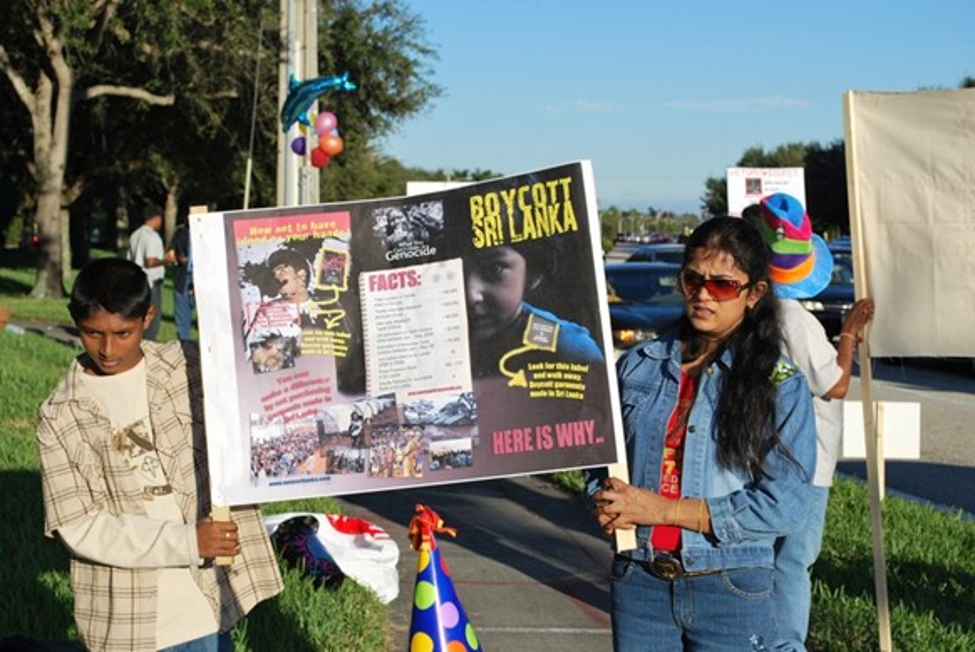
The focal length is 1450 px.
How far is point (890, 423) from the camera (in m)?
7.32
